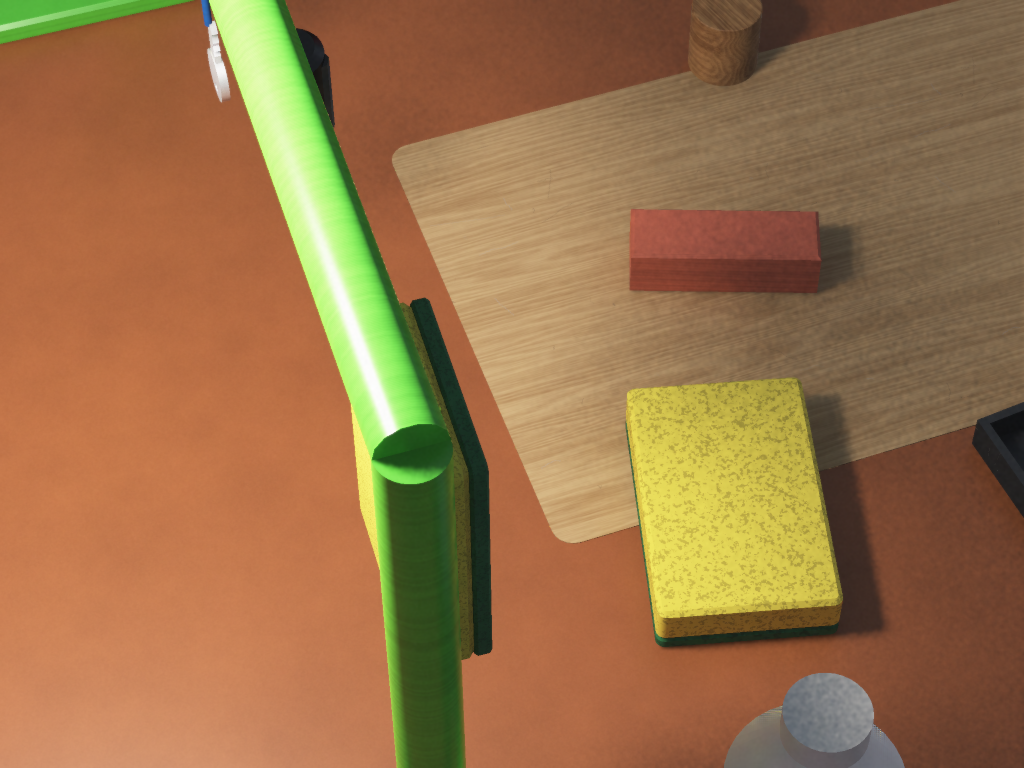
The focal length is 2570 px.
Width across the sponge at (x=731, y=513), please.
77 mm
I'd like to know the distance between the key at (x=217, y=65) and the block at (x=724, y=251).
256 mm
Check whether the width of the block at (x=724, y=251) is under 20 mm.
no
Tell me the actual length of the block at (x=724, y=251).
84 mm
